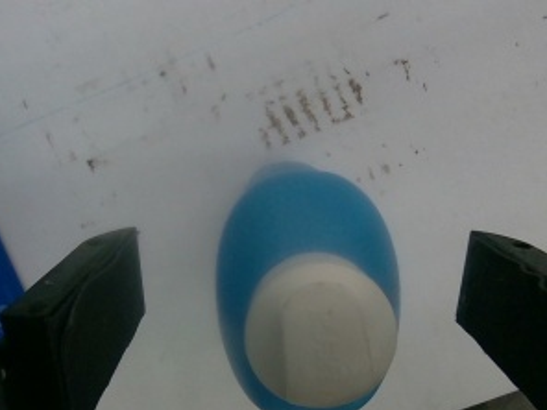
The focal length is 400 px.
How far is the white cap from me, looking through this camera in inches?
3.1 inches

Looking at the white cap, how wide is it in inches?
1.2 inches

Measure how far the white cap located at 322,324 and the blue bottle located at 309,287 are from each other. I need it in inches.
0.3 inches

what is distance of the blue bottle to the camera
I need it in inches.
3.1 inches

